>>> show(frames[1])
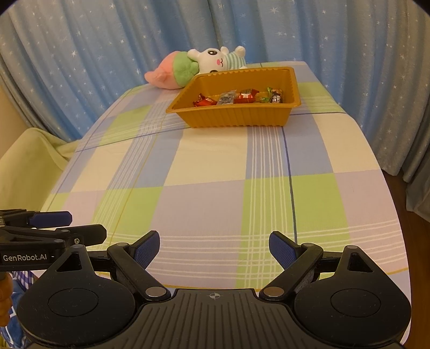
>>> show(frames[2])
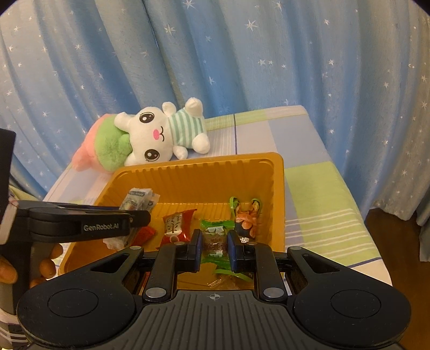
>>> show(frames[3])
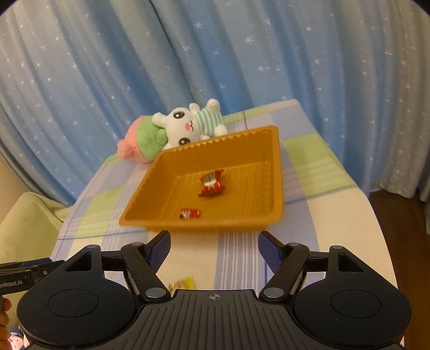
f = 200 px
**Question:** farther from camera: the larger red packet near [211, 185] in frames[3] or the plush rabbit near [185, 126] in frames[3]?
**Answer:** Farther: the plush rabbit

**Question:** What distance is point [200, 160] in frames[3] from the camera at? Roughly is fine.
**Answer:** It's about 44 centimetres away.

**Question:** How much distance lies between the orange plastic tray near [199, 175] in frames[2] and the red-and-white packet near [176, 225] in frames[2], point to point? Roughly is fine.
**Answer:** ~8 centimetres

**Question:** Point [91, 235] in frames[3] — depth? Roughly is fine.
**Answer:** Its depth is about 45 centimetres.

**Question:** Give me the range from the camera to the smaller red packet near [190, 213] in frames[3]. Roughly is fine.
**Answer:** 35 centimetres or so.

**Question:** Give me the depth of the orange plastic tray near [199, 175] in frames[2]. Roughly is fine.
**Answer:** The orange plastic tray near [199, 175] in frames[2] sits about 28 centimetres away.

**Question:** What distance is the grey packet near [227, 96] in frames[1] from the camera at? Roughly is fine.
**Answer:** It's 46 centimetres away.

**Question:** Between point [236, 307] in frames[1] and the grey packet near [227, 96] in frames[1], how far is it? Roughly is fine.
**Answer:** Estimated: 49 centimetres.

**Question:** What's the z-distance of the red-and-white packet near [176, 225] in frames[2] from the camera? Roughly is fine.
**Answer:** Depth: 25 centimetres.

